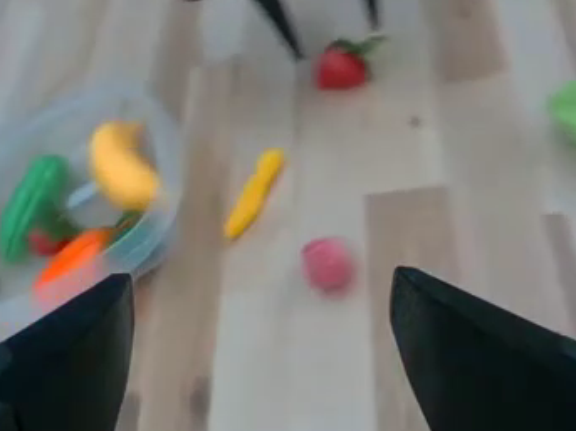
The tupperware at (61, 203) is at a depth of 38.6 centimeters.
From the tupperware at (61, 203) to the spot at pixel (219, 20) it is 21.1 centimeters.
The distance from the camera to the spot at pixel (314, 41) is 42.0 centimeters.
Subtracting the depth of the spot at pixel (24, 403) from that of the spot at pixel (121, 129) gives 33.1 centimeters.
From where the picture was taken, the spot at pixel (232, 160) is about 38.6 centimeters away.
Seen from the camera, the spot at pixel (219, 20) lies at a depth of 46.8 centimeters.
The spot at pixel (193, 39) sits 46.5 centimeters from the camera.
